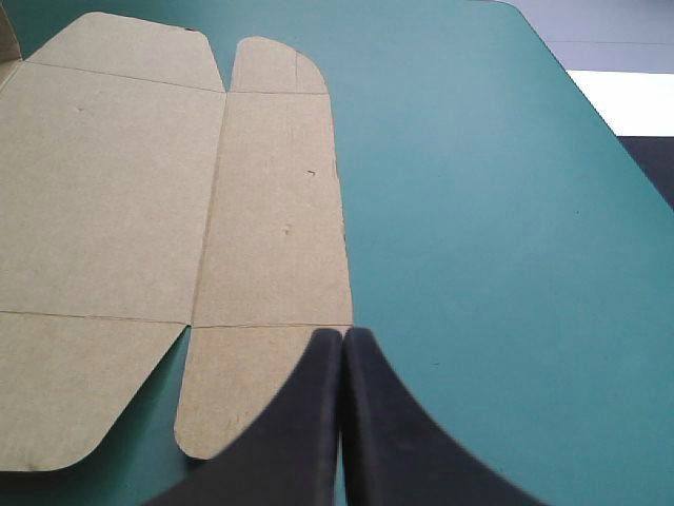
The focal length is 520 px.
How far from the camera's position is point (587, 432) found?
0.280 metres

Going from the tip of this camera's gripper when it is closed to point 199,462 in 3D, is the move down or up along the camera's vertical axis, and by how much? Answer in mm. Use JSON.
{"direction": "down", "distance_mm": 75}

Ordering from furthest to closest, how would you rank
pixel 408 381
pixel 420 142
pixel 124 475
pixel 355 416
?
1. pixel 420 142
2. pixel 408 381
3. pixel 124 475
4. pixel 355 416

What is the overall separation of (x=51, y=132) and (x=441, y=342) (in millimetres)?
301

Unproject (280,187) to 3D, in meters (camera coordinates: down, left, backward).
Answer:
(-0.030, 0.040, -0.372)

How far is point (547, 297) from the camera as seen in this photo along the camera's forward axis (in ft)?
1.128

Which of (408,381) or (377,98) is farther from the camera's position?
(377,98)

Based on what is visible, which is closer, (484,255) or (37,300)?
(37,300)

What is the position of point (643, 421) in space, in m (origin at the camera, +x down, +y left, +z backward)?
(0.105, -0.168, -0.287)

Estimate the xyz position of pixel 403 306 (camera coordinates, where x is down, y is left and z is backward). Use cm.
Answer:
(5.0, -4.3, -33.2)

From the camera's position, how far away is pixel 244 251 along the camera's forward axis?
31.9 centimetres

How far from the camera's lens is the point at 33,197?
1.039ft

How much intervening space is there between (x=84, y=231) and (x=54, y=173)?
0.192 feet

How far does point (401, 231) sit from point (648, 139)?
0.682m

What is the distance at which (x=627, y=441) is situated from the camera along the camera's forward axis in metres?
0.278

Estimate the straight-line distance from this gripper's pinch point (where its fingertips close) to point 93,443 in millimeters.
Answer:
165

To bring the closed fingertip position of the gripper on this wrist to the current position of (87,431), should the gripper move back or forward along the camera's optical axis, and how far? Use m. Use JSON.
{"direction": "forward", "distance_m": 0.110}

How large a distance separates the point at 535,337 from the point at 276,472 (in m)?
0.289

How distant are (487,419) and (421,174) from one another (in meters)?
0.210

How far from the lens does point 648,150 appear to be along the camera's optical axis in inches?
32.97

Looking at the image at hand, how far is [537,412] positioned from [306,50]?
0.444 metres

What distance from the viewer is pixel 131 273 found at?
0.291 m

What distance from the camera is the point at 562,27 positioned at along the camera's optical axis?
2563mm

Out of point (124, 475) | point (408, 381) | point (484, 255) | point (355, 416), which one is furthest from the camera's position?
point (484, 255)

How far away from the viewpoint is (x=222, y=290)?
0.294 m

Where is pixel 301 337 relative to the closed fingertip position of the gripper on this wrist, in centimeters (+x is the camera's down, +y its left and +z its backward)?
(2.7, 2.0, -15.7)

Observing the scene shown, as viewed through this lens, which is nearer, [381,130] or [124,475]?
[124,475]
